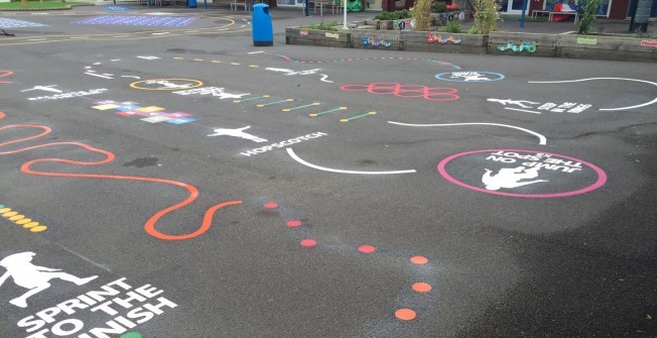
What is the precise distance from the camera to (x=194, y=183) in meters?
7.81

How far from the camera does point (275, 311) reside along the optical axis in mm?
4809

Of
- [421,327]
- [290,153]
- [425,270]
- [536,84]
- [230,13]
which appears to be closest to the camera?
[421,327]

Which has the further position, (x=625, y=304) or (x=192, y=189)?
(x=192, y=189)

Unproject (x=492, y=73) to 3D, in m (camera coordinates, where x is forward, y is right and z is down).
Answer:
(16.33, 4.61, -2.70)

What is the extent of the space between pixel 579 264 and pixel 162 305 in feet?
12.6

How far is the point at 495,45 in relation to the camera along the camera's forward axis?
19766 mm

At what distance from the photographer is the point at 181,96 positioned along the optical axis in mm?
13625

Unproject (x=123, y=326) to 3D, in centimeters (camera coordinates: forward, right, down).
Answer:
(461, -163, 125)

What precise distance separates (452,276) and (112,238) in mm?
3564

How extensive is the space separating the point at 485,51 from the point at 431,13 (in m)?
10.5

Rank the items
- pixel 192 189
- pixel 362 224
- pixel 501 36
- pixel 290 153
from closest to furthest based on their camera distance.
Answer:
pixel 362 224 < pixel 192 189 < pixel 290 153 < pixel 501 36

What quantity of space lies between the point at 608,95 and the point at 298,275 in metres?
10.5

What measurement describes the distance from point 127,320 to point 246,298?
978mm

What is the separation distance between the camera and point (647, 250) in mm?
5738

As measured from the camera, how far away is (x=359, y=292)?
5070 millimetres

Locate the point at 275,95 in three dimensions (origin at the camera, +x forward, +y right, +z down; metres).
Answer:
(13.62, -1.24, -1.73)

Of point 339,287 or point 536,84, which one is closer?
point 339,287

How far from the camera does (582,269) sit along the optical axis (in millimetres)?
5402

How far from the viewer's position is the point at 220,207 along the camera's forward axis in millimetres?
6980

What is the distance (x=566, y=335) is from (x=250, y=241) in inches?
124

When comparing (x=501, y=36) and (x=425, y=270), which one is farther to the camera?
(x=501, y=36)

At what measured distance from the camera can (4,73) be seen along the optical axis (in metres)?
17.0
